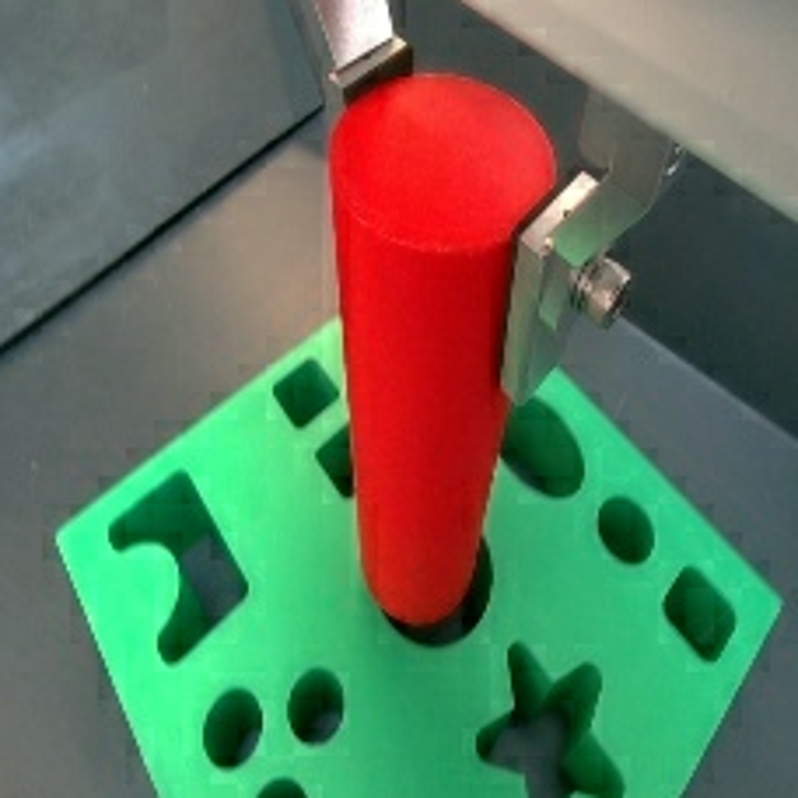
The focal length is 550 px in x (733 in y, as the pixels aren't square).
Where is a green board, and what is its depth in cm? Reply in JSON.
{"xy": [264, 691], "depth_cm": 21.3}
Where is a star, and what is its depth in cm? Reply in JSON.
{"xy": [547, 736], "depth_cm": 25.5}
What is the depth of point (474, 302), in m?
0.115
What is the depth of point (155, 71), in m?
0.402
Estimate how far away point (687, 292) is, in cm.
35.4
